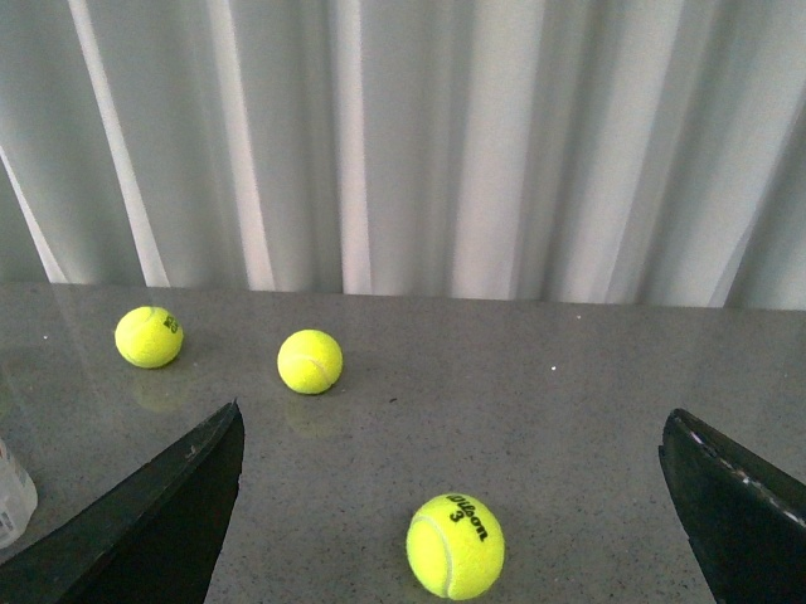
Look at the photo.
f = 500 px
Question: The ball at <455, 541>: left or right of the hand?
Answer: right

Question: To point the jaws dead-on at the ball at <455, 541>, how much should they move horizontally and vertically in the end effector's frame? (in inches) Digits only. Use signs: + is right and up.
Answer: [1.0, -8.8]

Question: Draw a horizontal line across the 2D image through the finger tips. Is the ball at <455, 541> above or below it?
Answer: below

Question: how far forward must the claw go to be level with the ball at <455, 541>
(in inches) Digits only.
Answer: 5.1

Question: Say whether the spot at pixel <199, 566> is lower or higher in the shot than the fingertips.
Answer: lower

